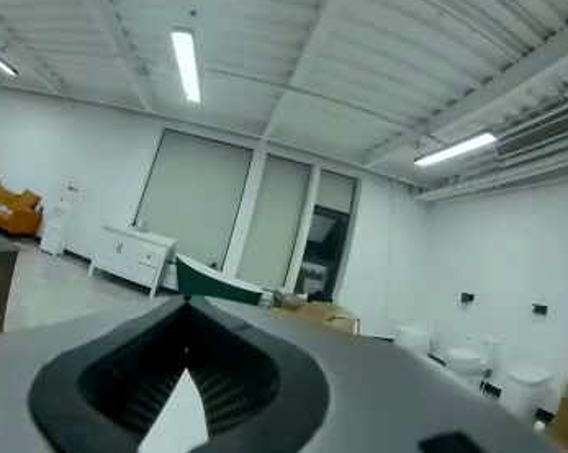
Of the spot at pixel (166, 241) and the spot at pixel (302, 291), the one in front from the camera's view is the spot at pixel (166, 241).
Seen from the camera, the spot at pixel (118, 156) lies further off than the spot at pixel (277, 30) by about 1.44 m.
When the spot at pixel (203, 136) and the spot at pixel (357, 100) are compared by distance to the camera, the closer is the spot at pixel (357, 100).
